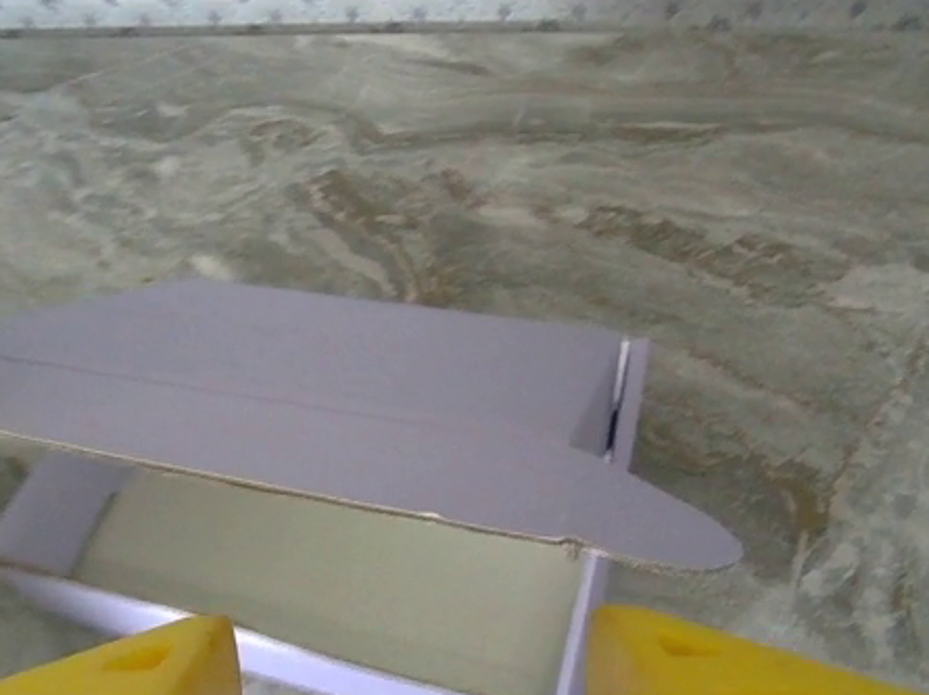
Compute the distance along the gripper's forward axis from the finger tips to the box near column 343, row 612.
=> 14.8 centimeters
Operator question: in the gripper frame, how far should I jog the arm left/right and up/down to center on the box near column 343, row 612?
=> 2.2 centimeters to the left / 13.5 centimeters down
